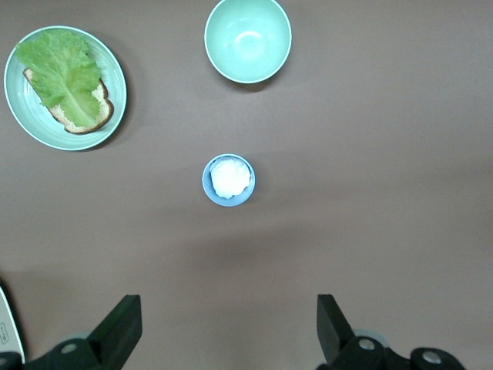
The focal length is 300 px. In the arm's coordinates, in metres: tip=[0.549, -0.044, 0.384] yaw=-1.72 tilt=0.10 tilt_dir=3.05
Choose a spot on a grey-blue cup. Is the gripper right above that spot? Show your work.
Grey-blue cup: at (229, 179)
Going straight down, the gripper lands at: (241, 184)
Gap right in the picture ≈ -0.022 m
Gap up in the picture ≈ 0.009 m
Picture right, in the arm's axes = (cos(yaw), sin(yaw)) = (cos(-1.72), sin(-1.72)) = (-0.149, -0.989)
Picture up, in the arm's axes = (-sin(yaw), cos(yaw)) = (0.989, -0.149)
Move = gap right × picture right + gap up × picture up = -0.022 × (-0.149, -0.989) + 0.009 × (0.989, -0.149) = (0.012, 0.020) m
New position = tip + move = (0.549, -0.044) + (0.012, 0.020) = (0.561, -0.024) m
Length of the move = √(0.012² + 0.020²) = 0.023 m
Lined up (within 0.02 m)? 0.023 ≥ 0.02, so no
